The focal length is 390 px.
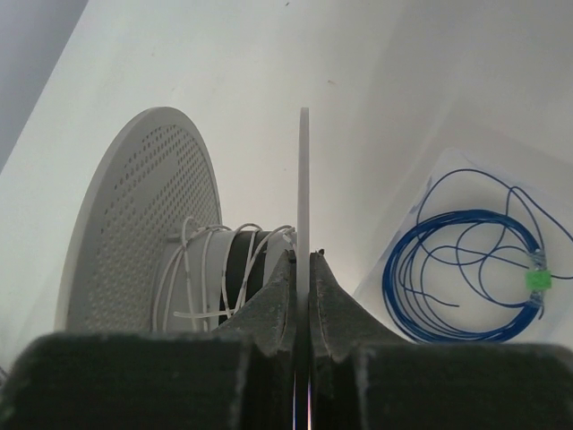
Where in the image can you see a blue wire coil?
(472,270)

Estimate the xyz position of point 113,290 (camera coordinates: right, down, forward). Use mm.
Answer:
(-56, 25, 129)

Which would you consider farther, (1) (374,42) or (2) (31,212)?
(2) (31,212)

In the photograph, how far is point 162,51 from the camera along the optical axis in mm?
547

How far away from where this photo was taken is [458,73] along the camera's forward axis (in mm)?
391

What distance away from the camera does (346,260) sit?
40.1 cm

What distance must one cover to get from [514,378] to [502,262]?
1.184 feet

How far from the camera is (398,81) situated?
41.3cm

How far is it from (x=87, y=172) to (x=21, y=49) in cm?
25.1

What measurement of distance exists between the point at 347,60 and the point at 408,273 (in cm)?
25.0

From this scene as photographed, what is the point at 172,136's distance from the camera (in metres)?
0.168

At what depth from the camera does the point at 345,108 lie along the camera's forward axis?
1.414 ft

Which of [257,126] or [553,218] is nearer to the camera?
[553,218]

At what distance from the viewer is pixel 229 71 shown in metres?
0.499

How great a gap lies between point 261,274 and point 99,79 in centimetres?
54.6

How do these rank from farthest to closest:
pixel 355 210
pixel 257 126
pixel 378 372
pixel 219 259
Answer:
pixel 257 126 → pixel 355 210 → pixel 219 259 → pixel 378 372

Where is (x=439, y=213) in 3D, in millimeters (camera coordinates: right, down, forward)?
(151, -1, 373)

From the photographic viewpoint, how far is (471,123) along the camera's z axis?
0.377 m
